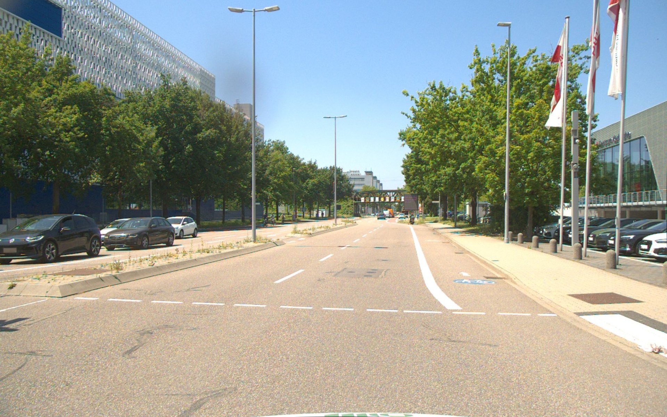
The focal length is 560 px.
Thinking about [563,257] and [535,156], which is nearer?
[563,257]

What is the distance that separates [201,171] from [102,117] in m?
19.0

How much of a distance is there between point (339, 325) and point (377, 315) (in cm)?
105

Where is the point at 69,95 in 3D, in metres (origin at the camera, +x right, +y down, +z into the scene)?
(-18.59, -7.22, 38.68)

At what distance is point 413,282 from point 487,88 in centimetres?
2806

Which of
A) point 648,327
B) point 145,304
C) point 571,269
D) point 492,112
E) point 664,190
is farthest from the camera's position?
point 664,190

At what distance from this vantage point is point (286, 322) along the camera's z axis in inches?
312

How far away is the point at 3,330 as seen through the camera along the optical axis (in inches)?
277

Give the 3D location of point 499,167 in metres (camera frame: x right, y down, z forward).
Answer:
(8.44, -1.89, 29.50)

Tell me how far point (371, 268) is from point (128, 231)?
13.6 metres

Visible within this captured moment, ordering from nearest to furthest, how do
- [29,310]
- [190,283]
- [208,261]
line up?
[29,310] → [190,283] → [208,261]

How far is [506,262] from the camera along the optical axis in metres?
17.4

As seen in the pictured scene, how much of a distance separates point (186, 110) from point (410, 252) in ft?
155

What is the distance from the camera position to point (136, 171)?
4958 cm

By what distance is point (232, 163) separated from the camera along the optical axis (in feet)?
233

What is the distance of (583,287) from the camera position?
38.1ft

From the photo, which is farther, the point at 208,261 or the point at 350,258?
the point at 350,258

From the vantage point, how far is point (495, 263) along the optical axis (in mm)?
16975

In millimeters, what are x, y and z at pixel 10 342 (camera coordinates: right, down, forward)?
(-3736, 1490, 6381)

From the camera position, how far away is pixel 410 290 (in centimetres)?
1134

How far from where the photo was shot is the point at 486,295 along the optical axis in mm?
10795

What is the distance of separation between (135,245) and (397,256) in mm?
11813

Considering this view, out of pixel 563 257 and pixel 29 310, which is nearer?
pixel 29 310
